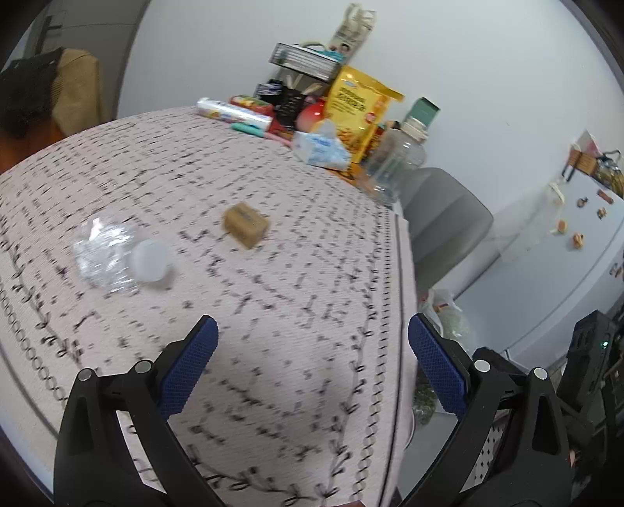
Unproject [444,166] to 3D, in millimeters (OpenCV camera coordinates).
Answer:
(566, -358, 868)

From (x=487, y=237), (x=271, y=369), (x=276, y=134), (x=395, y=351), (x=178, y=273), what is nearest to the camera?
(x=271, y=369)

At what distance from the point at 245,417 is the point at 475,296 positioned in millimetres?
1269

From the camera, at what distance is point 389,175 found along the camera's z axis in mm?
525

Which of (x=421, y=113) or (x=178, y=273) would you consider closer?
(x=178, y=273)

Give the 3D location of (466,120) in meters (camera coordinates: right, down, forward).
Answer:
(0.641, -0.538, 0.733)

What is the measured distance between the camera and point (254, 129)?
521 mm

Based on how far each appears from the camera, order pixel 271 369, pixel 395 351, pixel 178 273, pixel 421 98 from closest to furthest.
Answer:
pixel 271 369
pixel 178 273
pixel 395 351
pixel 421 98

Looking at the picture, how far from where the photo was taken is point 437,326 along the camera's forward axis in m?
0.917

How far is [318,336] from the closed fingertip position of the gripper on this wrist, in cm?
10.6

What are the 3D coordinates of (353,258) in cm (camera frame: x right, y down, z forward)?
(6.1, 1.2, 34.6)

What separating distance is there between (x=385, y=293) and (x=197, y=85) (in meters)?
1.309

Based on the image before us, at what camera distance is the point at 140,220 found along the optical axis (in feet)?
0.701

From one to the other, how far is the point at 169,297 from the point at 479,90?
1.170 meters

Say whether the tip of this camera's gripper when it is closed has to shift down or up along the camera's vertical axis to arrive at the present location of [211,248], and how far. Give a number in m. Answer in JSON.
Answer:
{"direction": "up", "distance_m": 0.037}

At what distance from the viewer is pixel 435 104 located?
0.746 meters

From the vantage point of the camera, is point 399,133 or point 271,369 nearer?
point 271,369

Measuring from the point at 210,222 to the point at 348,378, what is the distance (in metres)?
0.226

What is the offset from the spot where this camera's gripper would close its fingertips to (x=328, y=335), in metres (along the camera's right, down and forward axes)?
(0.017, 0.051, 0.099)

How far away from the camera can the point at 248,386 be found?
0.159m

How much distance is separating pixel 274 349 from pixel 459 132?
104.3 centimetres

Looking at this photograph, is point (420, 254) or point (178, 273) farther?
point (420, 254)

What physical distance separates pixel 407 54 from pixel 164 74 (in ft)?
4.222

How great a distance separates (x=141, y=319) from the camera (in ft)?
0.495

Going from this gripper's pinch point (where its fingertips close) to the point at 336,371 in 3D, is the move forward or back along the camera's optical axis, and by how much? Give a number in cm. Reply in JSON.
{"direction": "forward", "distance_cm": 7.2}

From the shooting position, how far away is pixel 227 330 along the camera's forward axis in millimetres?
185

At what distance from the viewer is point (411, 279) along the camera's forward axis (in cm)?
38.8
